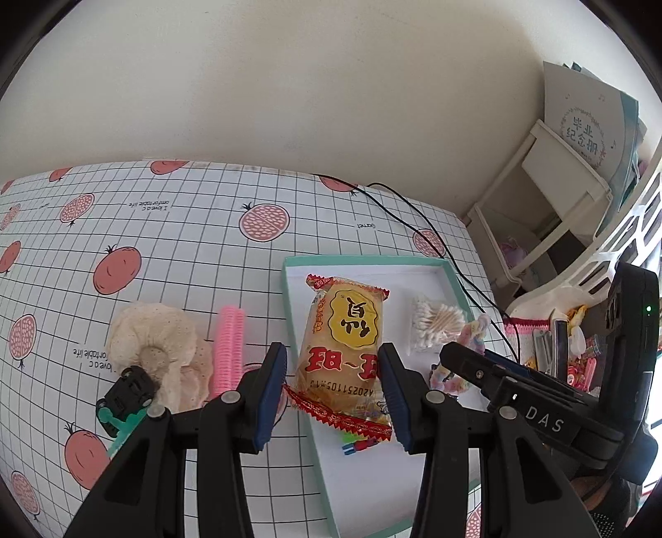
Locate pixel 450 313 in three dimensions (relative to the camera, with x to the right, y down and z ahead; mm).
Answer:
(146, 35, 283)

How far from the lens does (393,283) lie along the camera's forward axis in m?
0.31

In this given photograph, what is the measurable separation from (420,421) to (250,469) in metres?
0.18

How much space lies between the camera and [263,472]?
0.559 feet

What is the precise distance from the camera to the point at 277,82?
1.012 feet

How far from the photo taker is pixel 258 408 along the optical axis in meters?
0.08

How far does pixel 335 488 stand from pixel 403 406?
0.574 ft

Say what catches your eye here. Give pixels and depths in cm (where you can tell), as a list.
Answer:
- black toy car [128, 390]: 14.5 cm
- yellow snack packet [343, 343]: 12.2 cm
- white shelf [550, 215]
- teal-rimmed white tray [364, 259]: 29.0 cm
- cream lace cloth [153, 343]
- pink hair roller [227, 348]: 19.7 cm

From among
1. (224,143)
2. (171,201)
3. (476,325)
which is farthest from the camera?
(224,143)

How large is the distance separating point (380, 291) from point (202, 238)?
0.23 m

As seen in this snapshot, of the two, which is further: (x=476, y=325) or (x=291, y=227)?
(x=291, y=227)

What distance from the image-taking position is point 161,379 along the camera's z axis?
16.2 centimetres

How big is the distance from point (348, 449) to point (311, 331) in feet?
0.45

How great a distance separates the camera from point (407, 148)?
42.5cm

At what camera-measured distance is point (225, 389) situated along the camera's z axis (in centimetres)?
17.7

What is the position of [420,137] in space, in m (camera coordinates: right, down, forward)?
(0.172, -0.280, 0.402)

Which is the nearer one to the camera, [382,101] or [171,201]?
[171,201]

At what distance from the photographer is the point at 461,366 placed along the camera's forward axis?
5.51 inches
